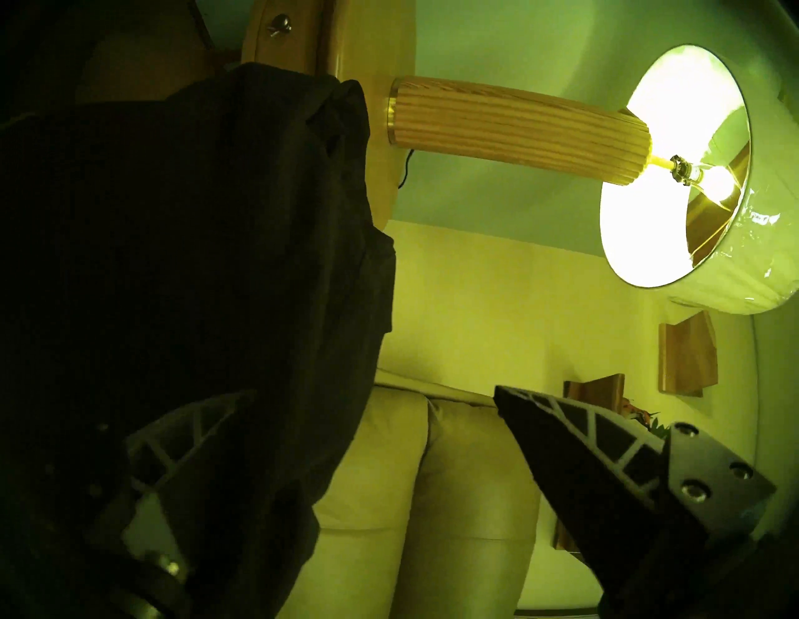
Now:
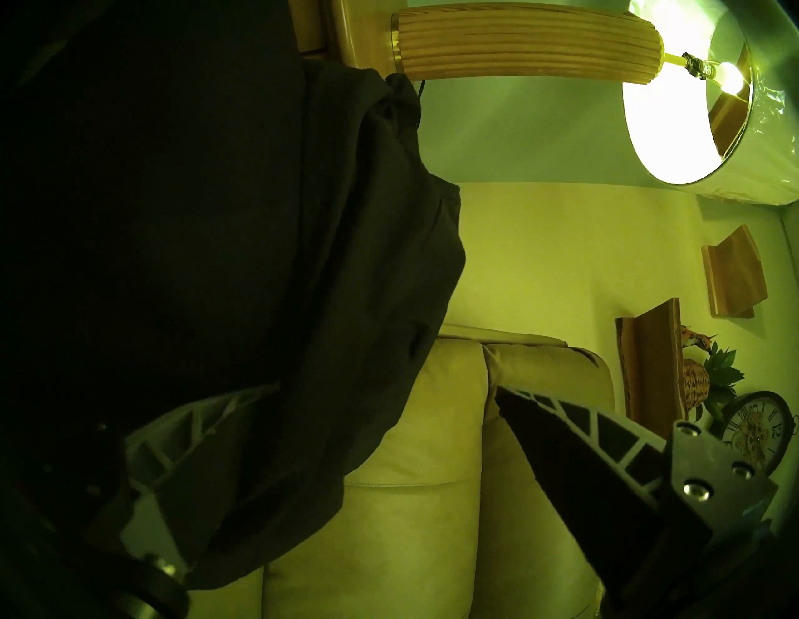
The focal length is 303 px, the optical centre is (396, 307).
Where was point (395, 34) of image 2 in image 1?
[392, 101]
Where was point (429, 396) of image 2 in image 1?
[370, 446]
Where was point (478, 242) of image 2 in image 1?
[445, 290]
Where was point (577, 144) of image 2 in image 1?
[555, 213]
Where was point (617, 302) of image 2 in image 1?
[569, 366]
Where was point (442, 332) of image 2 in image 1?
[391, 382]
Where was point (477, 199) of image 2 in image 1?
[449, 246]
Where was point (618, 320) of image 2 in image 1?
[566, 383]
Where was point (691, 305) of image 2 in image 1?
[640, 380]
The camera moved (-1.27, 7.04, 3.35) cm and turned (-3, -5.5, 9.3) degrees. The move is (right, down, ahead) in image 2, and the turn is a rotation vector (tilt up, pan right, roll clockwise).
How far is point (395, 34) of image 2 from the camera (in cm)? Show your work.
In image 1: (392, 101)
Lens distortion: too large to triangulate
Depth by eye ≈ 40.9 cm
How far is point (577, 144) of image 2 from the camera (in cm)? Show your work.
In image 1: (555, 213)
Lens distortion: too large to triangulate
Depth by eye ≈ 101.7 cm
